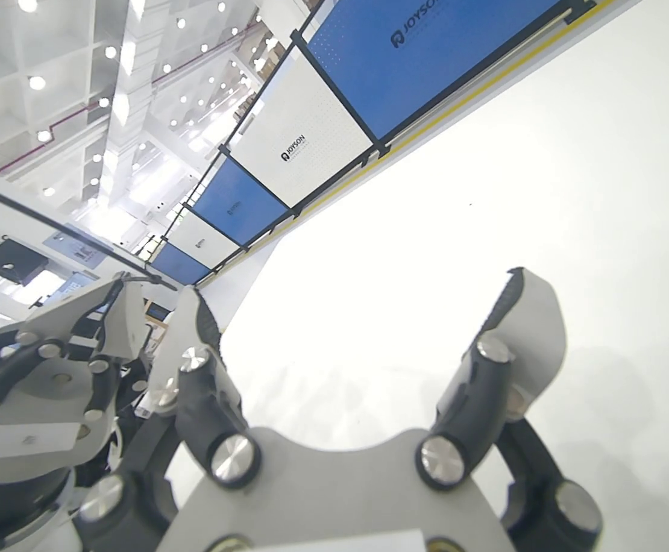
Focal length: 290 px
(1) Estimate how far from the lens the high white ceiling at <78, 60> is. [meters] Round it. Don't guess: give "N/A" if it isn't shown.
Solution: approximately 5.3 meters
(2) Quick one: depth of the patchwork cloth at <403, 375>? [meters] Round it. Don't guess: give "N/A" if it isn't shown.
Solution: N/A
